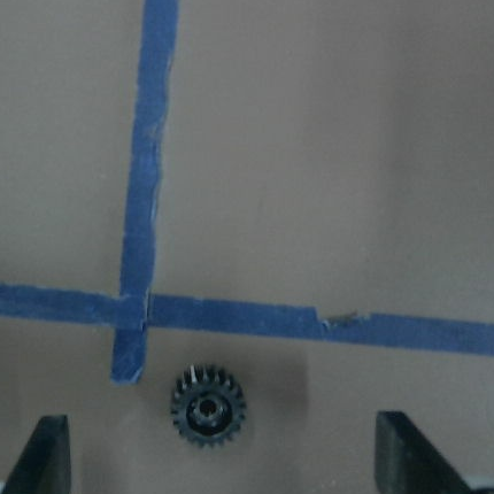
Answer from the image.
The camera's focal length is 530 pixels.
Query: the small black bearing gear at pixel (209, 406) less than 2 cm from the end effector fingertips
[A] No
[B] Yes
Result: B
